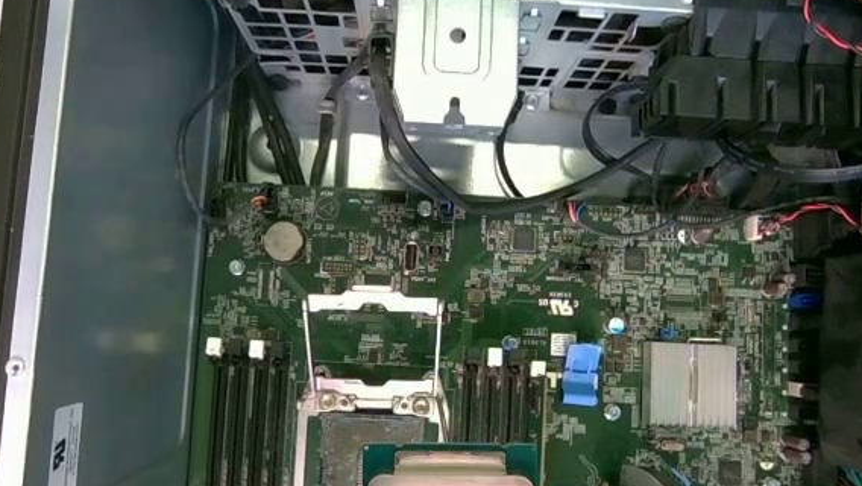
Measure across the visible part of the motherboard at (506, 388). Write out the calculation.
Actual size ≈ 29.9 cm
Edge pixels: (196, 383), (784, 393)
Apparent size = √((784 - 196)² + (393 - 383)²) = 588 px
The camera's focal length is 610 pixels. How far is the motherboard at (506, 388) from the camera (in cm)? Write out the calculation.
Distance = focal length × actual size / apparent size = 610 × 29.9 / 588 = 31.0 cm
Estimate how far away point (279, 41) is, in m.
0.288
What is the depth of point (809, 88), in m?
0.243
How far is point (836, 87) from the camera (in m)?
0.245
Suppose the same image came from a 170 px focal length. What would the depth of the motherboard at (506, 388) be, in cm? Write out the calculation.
Distance = focal length × actual size / apparent size = 170 × 29.9 / 588 = 8.6 cm
